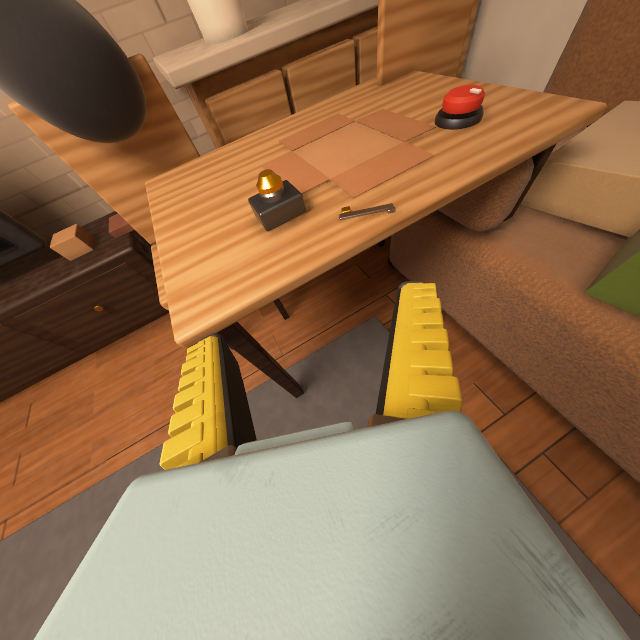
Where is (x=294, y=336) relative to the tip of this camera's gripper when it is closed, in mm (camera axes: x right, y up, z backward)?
(-129, -82, -1036)

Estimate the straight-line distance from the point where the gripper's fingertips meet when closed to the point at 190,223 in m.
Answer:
0.581

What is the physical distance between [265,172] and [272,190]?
0.036 metres

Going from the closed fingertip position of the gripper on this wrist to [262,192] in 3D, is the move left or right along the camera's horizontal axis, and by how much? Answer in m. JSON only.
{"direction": "left", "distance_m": 0.108}

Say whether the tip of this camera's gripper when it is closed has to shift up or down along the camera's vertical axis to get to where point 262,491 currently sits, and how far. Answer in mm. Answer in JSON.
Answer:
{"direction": "down", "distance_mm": 28}

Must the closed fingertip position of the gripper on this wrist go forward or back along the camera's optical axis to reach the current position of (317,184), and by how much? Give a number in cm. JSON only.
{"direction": "forward", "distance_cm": 39.2}

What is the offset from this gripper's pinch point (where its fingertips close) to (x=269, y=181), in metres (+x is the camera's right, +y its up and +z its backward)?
(-0.092, 0.270, -0.289)

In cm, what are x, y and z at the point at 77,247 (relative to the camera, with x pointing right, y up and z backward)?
(-116.2, 34.7, -107.4)

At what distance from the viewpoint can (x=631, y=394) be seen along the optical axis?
554 millimetres

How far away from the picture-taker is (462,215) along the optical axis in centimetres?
70.6

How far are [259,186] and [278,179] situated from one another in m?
0.039

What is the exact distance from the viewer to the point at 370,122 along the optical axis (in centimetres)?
65.1

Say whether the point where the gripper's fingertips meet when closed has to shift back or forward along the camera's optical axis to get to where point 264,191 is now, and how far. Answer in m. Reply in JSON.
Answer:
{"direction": "forward", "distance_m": 0.297}

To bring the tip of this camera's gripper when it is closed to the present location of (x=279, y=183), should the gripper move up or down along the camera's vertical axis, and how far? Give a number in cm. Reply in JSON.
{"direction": "up", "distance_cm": 27.2}

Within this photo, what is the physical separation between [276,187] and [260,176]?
0.034 meters

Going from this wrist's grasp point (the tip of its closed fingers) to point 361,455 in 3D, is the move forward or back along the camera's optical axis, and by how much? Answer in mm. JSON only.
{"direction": "back", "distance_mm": 97}

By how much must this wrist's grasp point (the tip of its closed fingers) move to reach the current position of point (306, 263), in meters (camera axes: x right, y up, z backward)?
(-0.020, 0.109, -0.273)

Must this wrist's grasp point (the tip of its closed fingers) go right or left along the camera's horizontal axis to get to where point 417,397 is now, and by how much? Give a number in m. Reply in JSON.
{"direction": "right", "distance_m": 0.032}

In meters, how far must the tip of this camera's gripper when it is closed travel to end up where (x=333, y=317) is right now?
1.054

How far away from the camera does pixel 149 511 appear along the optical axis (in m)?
0.045
